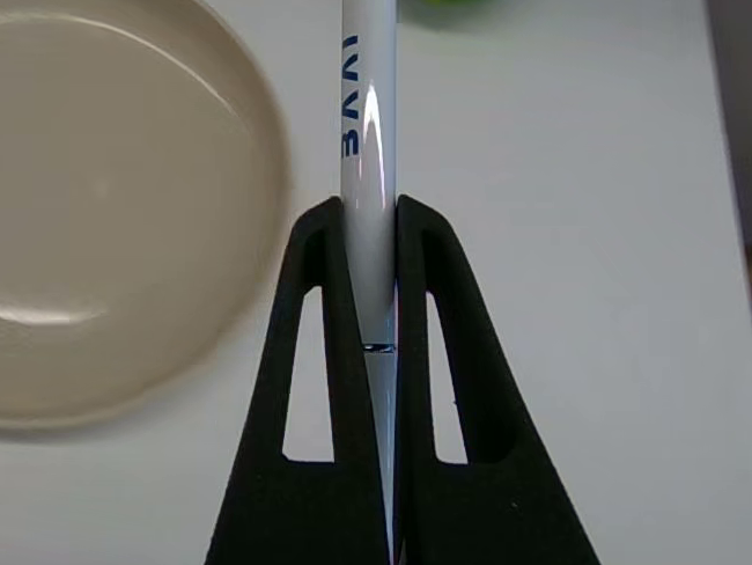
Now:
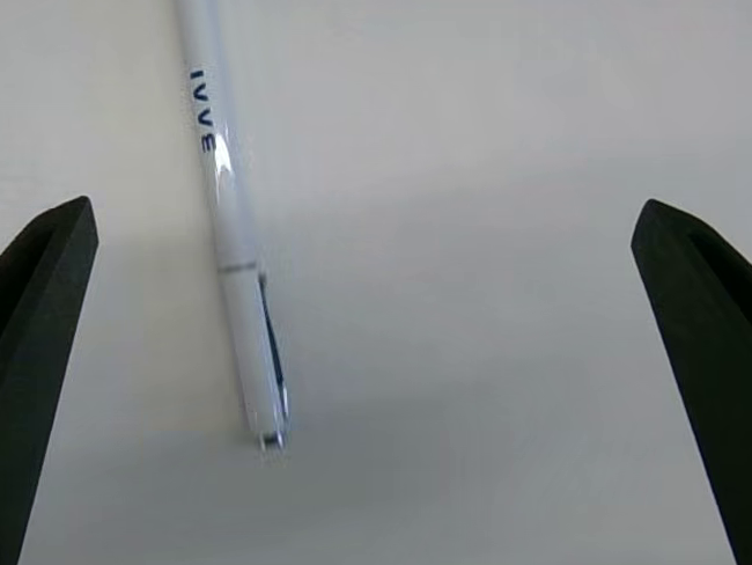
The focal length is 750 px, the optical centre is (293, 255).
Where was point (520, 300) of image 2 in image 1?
[565, 362]
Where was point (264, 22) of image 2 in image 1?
[428, 165]
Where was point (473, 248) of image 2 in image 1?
[538, 322]
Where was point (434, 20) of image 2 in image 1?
[525, 186]
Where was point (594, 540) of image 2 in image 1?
[606, 542]
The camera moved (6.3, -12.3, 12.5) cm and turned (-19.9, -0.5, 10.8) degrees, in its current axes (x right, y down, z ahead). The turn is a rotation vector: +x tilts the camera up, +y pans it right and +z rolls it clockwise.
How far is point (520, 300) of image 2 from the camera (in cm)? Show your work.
In image 1: (565, 362)
Lens distortion: small
With the camera's turn undone = (565, 362) rotated by (19.9, 0.5, -10.8) degrees = (569, 44)
Disparity in y = 44 - 300 = -256 px
Pixels from centre = 44 - 255 = -211 px
Depth = (focal length * move down - pixels from centre * move ahead) / disparity = (750 * (-12.3) - (-211) * 12.5) / (-256) = (-9225 - (-2637.5)) / (-256) = -6587.5 / (-256) = 25.7 cm
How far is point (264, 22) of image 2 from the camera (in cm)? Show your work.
In image 1: (428, 165)
Lens distortion: small
With the camera's turn undone = (428, 165) rotated by (19.9, 0.5, -10.8) degrees = (403, -151)
Disparity in y = -151 - 22 = -173 px
Pixels from centre = -151 - 255 = -406 px
Depth = (focal length * move down - pixels from centre * move ahead) / disparity = (750 * (-12.3) - (-406) * 12.5) / (-173) = (-9225 - (-5075)) / (-173) = -4150 / (-173) = 24.0 cm
